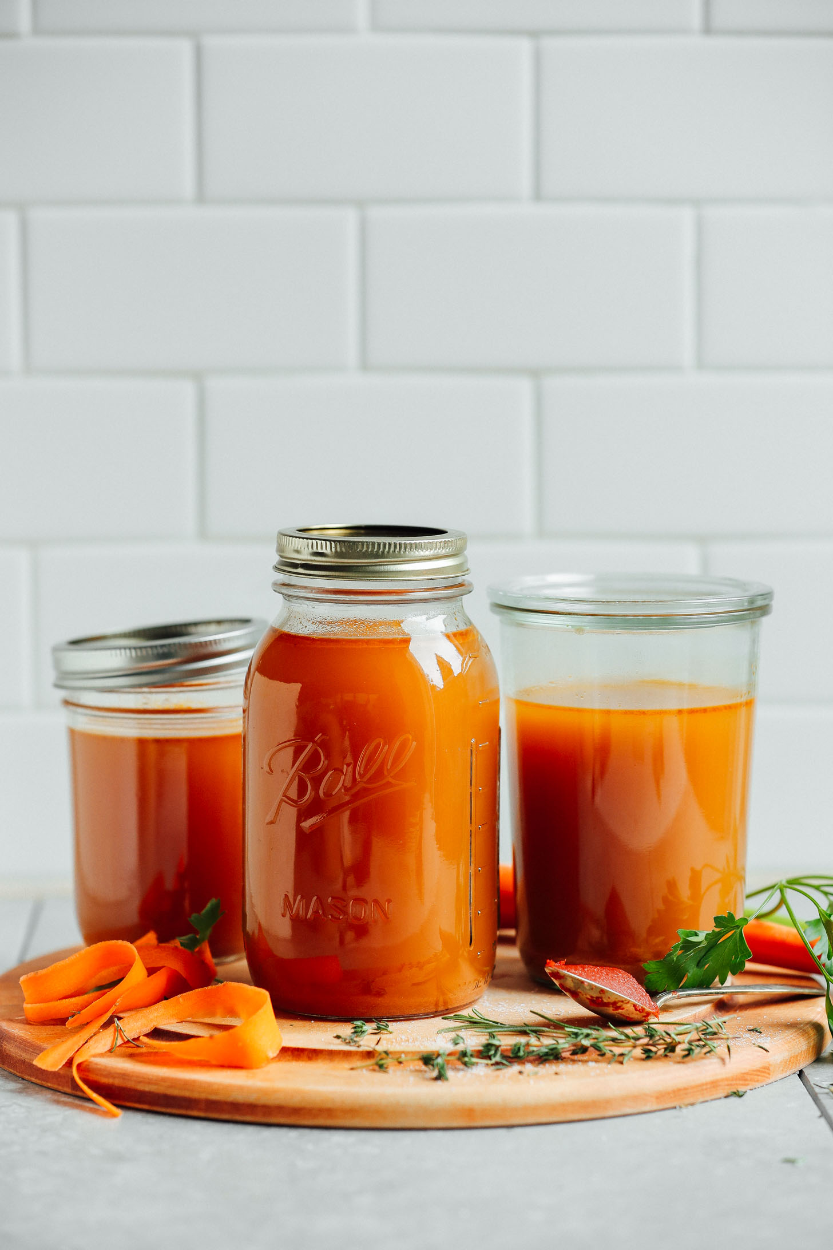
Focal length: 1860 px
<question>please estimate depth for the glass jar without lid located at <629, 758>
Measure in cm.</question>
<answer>70.4 centimetres</answer>
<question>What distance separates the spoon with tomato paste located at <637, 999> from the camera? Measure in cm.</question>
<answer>68.0 centimetres</answer>
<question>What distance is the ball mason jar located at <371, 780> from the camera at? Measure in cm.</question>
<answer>66.8 centimetres</answer>
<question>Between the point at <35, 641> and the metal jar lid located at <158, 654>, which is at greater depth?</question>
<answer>the point at <35, 641></answer>
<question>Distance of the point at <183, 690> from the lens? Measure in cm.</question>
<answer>76.0 centimetres</answer>
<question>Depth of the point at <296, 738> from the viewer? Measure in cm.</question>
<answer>67.4 centimetres</answer>
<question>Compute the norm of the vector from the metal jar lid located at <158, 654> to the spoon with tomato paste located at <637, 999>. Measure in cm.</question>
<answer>22.9 centimetres</answer>
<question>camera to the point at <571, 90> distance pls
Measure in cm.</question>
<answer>89.3 centimetres</answer>
